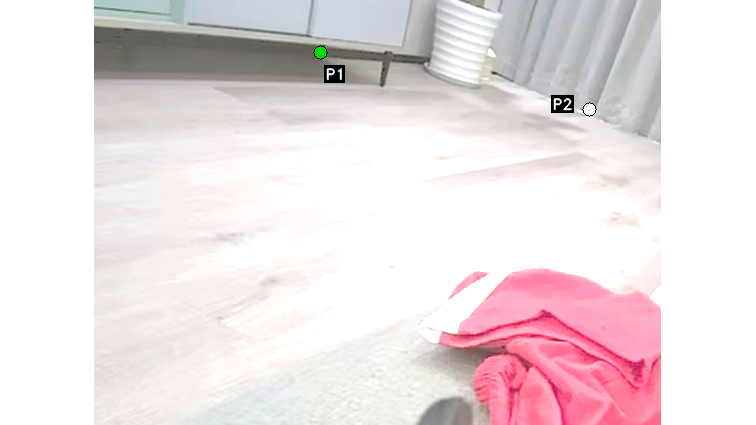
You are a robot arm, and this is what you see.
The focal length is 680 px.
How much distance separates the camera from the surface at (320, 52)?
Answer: 333 cm
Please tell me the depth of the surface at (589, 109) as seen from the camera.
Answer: 401 cm
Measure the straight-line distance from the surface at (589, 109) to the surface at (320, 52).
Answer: 157 cm
